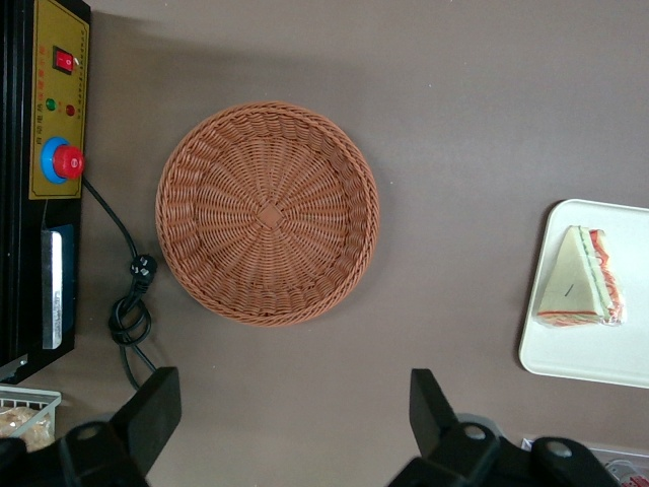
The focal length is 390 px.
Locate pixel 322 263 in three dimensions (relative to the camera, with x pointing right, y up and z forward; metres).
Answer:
(-0.006, -0.020, 0.559)

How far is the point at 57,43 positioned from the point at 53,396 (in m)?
0.502

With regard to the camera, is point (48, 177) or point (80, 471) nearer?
point (80, 471)

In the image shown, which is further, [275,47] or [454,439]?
[275,47]

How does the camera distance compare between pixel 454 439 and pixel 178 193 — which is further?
pixel 178 193

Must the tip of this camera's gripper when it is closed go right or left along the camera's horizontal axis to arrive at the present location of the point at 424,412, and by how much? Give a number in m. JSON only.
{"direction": "right", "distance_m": 0.043}

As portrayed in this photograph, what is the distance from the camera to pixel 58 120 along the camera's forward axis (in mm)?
483

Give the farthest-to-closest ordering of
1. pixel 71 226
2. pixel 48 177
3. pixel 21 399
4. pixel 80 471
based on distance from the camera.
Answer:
pixel 21 399
pixel 71 226
pixel 48 177
pixel 80 471

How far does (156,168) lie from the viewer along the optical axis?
1.830 ft

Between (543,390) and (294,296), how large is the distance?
16.16 inches

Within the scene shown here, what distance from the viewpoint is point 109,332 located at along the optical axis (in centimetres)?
59.4

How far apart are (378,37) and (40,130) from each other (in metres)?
0.437

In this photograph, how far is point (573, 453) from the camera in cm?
9.3

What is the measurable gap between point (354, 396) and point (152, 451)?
1.695 feet

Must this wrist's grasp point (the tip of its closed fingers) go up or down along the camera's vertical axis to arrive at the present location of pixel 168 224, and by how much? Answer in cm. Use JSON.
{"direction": "up", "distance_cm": 8.4}

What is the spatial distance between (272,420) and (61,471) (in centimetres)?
56.4

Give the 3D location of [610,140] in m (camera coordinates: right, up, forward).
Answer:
(0.398, 0.152, 0.547)

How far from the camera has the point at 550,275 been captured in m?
0.572

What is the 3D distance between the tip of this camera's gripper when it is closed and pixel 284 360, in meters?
0.454

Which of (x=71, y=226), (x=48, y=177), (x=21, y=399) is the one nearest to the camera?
(x=48, y=177)

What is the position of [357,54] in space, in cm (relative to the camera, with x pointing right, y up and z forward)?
(4.1, 26.5, 53.4)

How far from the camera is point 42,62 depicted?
44.7cm

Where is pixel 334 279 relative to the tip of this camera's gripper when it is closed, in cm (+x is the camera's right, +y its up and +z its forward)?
(2.2, 1.0, 37.9)

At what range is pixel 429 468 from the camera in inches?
3.33

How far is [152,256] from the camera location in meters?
0.576

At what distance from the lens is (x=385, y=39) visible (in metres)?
0.531

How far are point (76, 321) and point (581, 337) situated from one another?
762 mm
